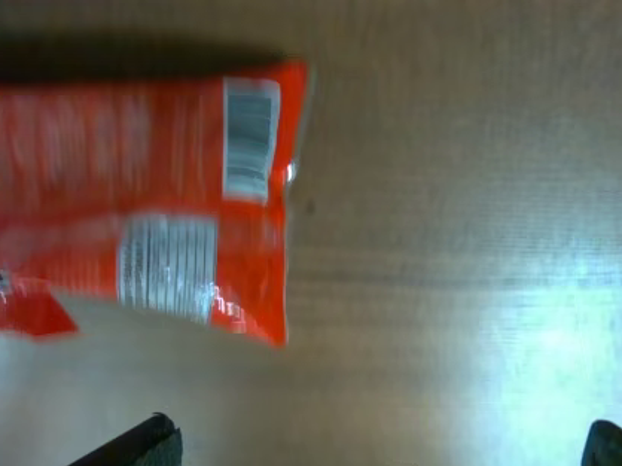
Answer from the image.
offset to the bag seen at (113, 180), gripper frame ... 10.8 cm to the left, 2.2 cm up, 11.8 cm forward.
